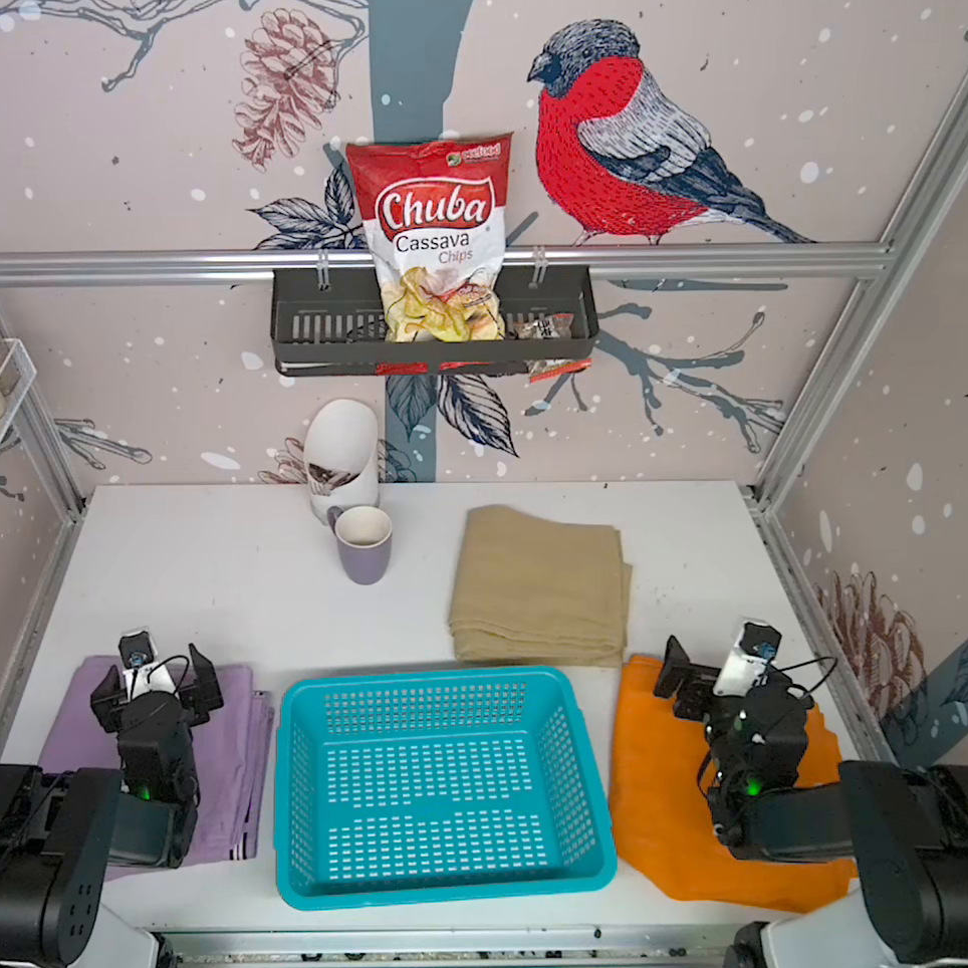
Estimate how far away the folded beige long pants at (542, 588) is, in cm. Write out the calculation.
Edge pixels: (454, 579), (631, 598)
Physical span: about 25.5 cm
Apparent span = sqrt((631 - 454)^2 + (598 - 579)^2) = 178 px
Focal length: about 730 px
Distance = focal length * physical span / apparent span = 730 * 25.5 / 178 = 104.6 cm
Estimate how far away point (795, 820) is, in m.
0.63
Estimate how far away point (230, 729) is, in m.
0.93
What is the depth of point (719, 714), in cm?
80.9
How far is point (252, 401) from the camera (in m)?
1.14
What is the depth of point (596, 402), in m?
1.18
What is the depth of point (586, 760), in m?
0.83
